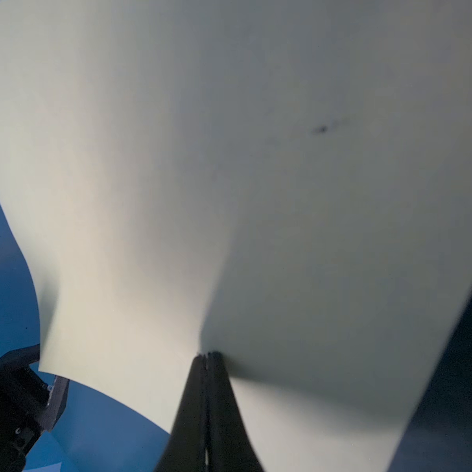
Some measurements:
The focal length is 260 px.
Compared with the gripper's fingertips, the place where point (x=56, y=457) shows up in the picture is lower.
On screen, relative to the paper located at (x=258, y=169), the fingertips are lower.
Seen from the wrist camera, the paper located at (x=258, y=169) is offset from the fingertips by 0.5 in right.
